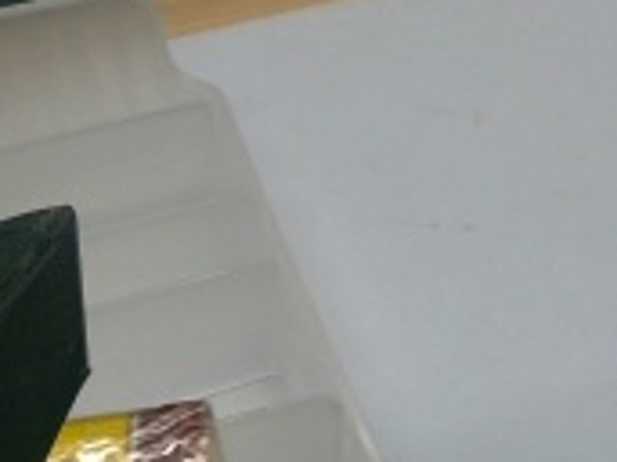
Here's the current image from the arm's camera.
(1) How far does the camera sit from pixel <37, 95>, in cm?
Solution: 28.5
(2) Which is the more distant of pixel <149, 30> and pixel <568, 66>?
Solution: pixel <568, 66>
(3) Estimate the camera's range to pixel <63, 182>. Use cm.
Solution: 27.4
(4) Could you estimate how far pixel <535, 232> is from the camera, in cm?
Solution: 31.2
